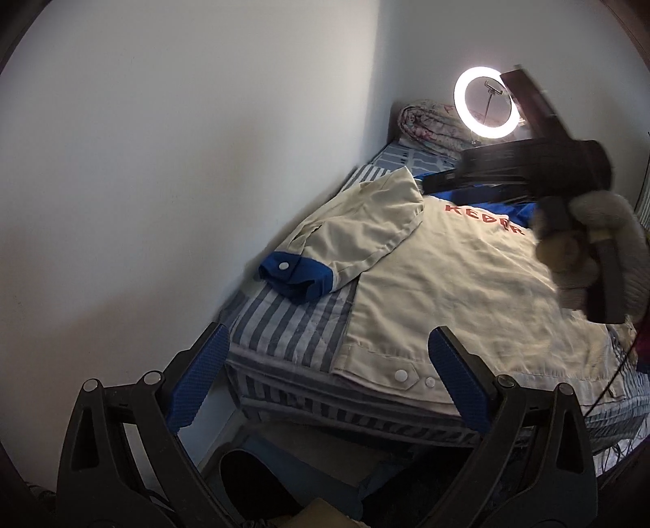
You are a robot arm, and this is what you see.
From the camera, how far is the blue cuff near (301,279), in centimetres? 35 cm
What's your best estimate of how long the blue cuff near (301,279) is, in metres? 0.11 m
